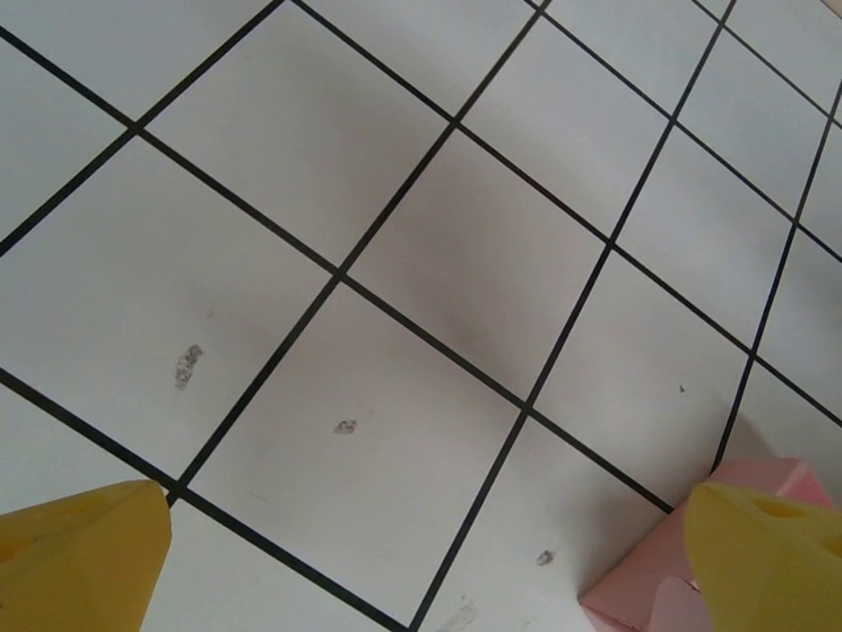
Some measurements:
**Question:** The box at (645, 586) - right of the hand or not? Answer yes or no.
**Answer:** Yes.

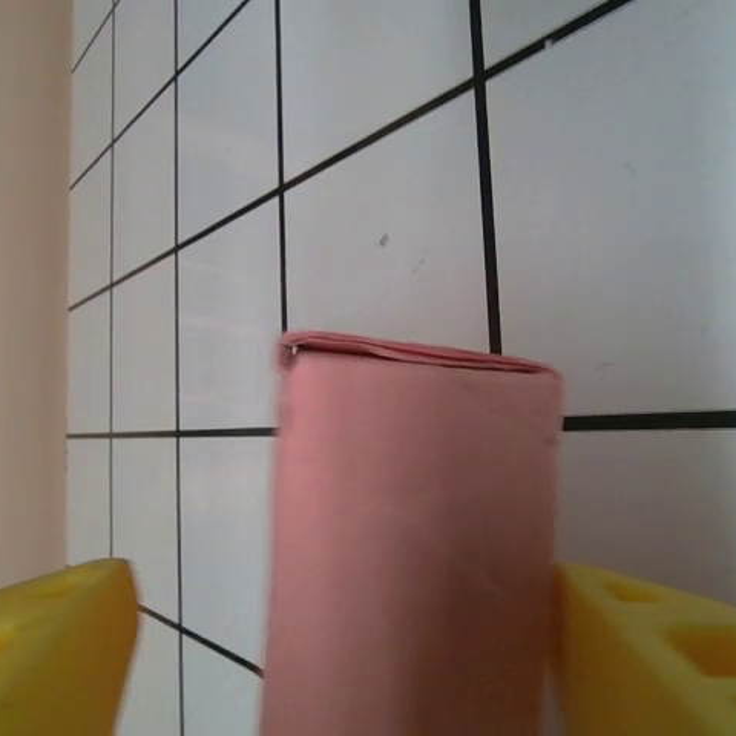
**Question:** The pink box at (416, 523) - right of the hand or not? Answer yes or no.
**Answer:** Yes.

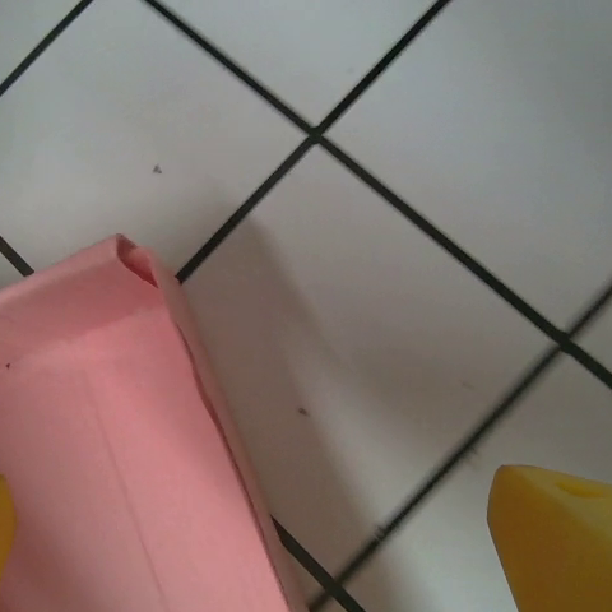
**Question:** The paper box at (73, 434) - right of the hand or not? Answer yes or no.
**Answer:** No.

